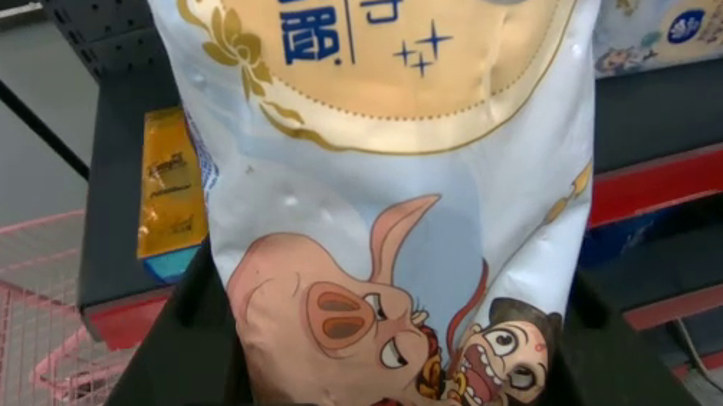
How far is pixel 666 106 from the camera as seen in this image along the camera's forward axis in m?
0.424

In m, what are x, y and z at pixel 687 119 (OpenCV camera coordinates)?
(0.276, -0.071, 0.414)

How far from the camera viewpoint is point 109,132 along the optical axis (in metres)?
0.488

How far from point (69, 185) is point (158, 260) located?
168.6 cm

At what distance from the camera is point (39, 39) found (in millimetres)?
2199

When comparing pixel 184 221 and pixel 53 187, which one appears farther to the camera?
pixel 53 187

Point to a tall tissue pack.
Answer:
[381,154]

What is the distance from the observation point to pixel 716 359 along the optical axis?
3.532 feet

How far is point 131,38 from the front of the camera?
20.26 inches

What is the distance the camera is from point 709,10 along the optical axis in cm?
39.6

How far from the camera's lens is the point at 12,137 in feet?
6.253

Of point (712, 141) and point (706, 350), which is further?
point (706, 350)

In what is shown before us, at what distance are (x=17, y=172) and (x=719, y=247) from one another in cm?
218.5

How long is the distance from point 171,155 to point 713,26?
460 millimetres

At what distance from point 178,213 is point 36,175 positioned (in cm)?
182.5

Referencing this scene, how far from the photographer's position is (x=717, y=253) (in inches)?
31.14

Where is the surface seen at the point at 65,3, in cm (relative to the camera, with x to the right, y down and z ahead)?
(-30.6, -20.7, 47.3)

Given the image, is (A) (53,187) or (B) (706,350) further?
(A) (53,187)
